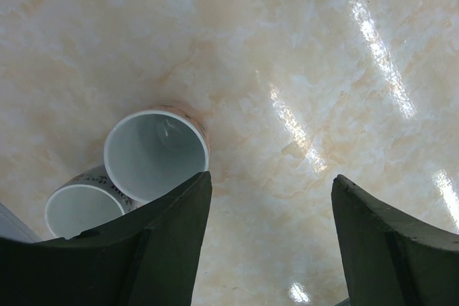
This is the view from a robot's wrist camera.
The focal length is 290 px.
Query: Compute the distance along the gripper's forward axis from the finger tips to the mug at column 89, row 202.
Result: Approximately 2.4 inches.
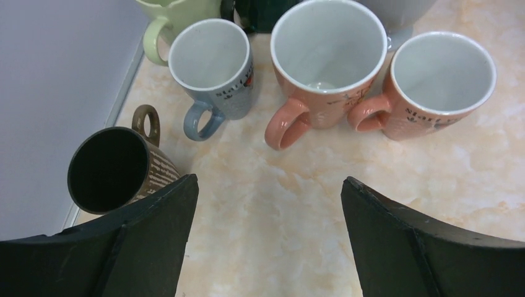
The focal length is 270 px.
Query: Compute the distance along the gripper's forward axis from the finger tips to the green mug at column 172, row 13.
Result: Approximately 6.8 inches.
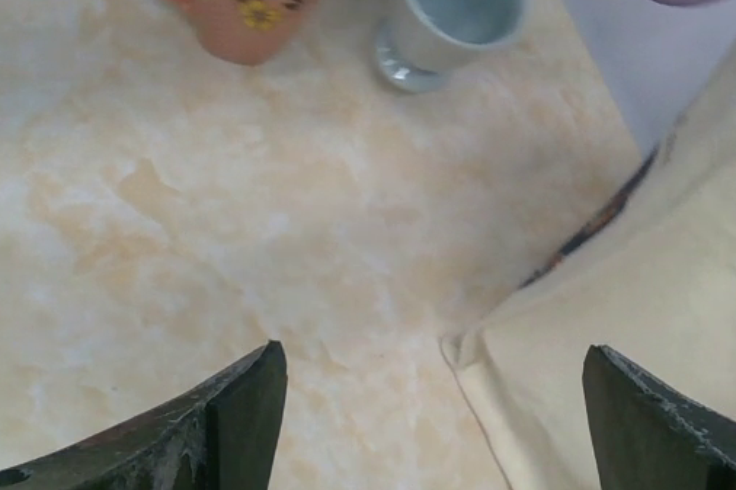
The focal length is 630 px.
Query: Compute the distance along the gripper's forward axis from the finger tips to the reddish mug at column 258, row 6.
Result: Approximately 10.6 inches.
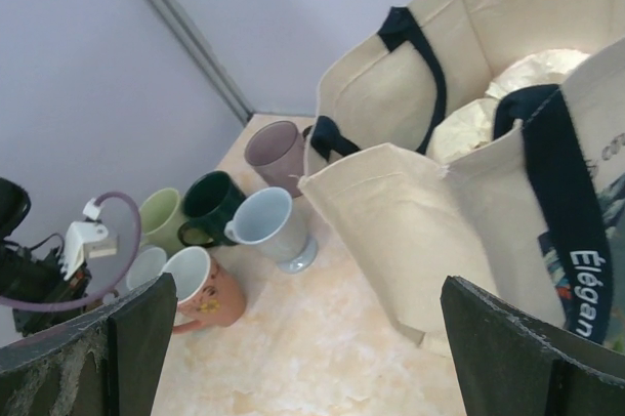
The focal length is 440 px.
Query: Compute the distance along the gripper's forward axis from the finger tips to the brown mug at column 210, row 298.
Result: Approximately 7.9 inches.
